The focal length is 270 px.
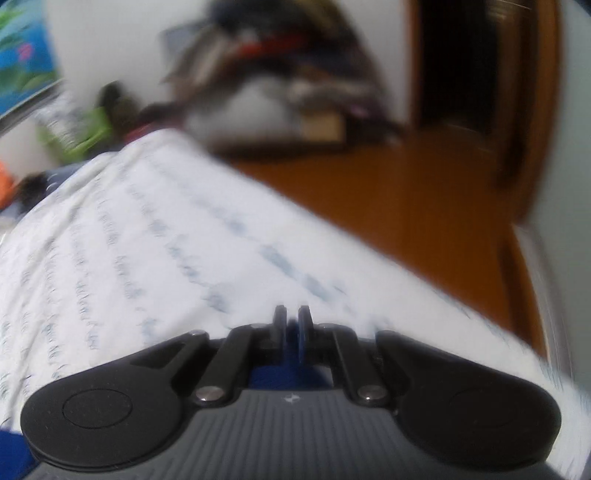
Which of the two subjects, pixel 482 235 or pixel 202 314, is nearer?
pixel 202 314

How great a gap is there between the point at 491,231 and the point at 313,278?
1168 millimetres

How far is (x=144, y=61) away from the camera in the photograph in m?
1.71

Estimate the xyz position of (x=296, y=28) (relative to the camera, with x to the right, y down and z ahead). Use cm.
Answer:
(1.6, -105.7, 102.0)

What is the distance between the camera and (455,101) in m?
1.40

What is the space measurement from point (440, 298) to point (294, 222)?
0.15 metres

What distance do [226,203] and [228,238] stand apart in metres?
0.06

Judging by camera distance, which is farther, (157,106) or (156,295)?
(157,106)

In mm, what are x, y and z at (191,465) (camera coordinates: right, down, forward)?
(-17, 37, 34)

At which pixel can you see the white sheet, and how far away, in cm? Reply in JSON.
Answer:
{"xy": [147, 240], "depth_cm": 28.9}

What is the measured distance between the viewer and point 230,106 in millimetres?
1287

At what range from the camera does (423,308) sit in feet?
0.59

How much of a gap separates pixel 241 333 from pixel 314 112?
4.638ft

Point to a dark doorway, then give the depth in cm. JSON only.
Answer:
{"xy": [465, 66], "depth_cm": 120.2}

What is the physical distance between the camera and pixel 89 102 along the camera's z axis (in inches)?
69.52

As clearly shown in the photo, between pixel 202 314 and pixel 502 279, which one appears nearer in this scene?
pixel 202 314

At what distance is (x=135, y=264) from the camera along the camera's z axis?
0.26m

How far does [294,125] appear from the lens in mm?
1344

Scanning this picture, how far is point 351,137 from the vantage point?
142.8cm
